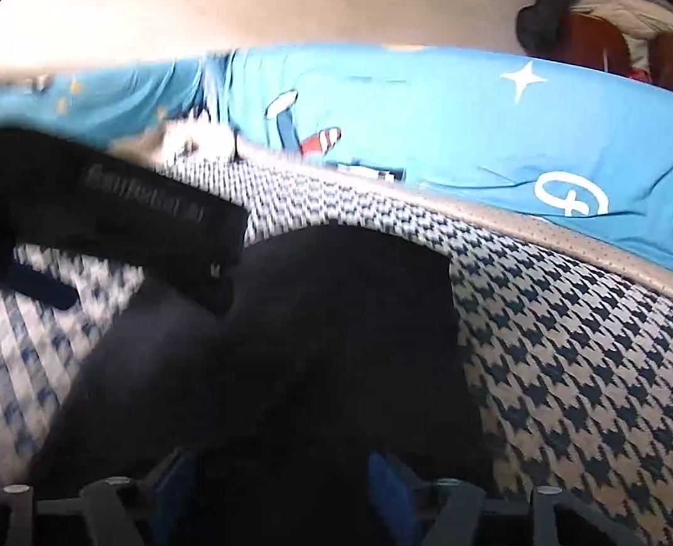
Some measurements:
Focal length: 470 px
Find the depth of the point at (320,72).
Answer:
0.585 m
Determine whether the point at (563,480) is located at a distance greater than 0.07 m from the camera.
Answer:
Yes
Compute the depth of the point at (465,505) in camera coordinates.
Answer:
0.081 m
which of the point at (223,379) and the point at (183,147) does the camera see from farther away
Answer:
The point at (183,147)
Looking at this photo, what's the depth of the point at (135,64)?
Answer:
0.622 m
